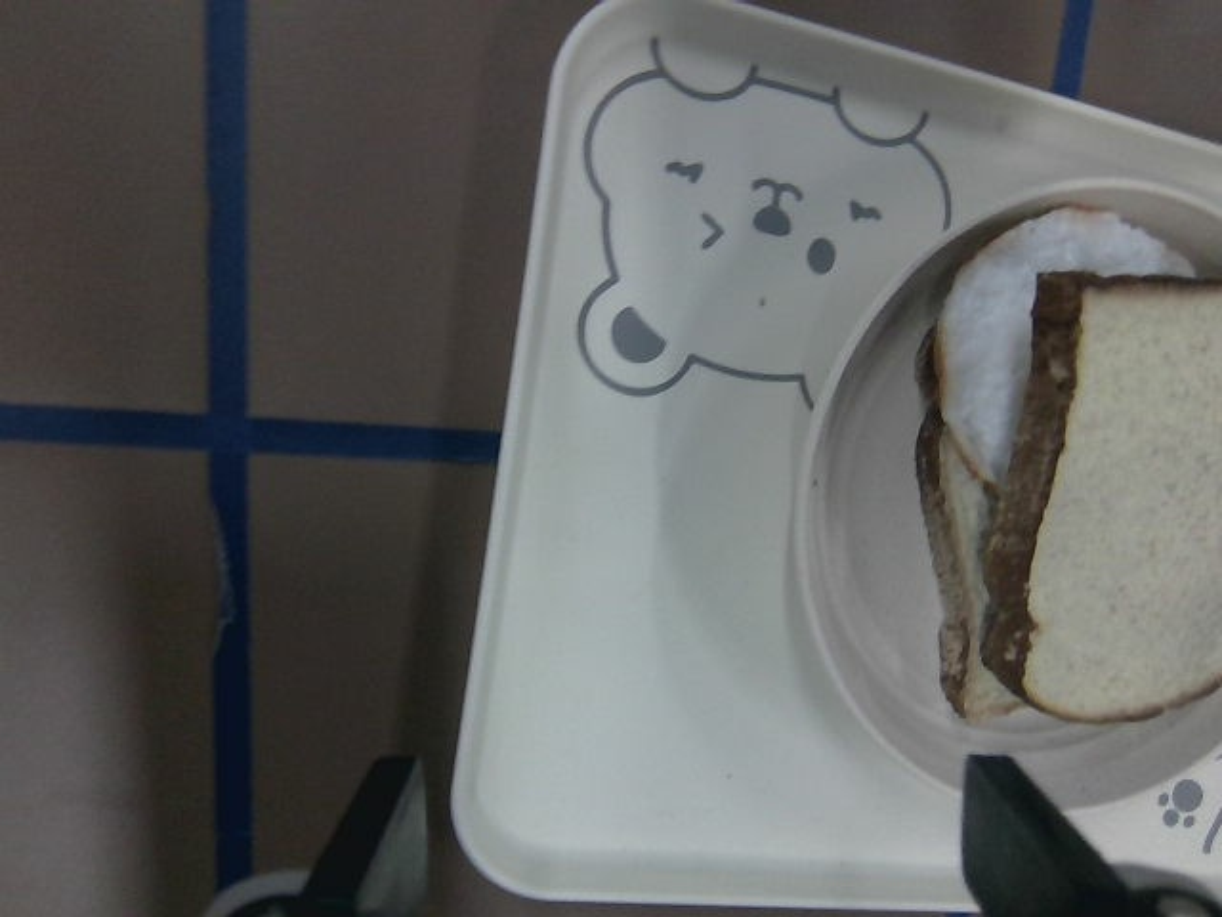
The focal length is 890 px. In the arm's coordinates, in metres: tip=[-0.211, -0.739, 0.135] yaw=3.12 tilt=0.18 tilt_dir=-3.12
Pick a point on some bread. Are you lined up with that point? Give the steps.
Bread: at (1104, 539)
Going straight down, the gripper lands at: (594, 614)
Offset right in the picture ≈ 0.140 m
Offset up in the picture ≈ 0.023 m
Picture right, in the arm's axes = (cos(yaw), sin(yaw)) = (cos(3.12), sin(3.12)) = (-1.000, 0.022)
Picture up, in the arm's axes = (-sin(yaw), cos(yaw)) = (-0.022, -1.000)
Move = offset right * picture right + offset up * picture up = 0.140 * (-1.000, 0.022) + 0.023 * (-0.022, -1.000) = (-0.141, -0.020) m
New position = tip + move = (-0.211, -0.739) + (-0.141, -0.020) = (-0.352, -0.759) m
Length of the move = sqrt((-0.141)^2 + (-0.020)^2) = 0.142 m
Lined up (within 0.02 m)? 0.142 >= 0.02, so no
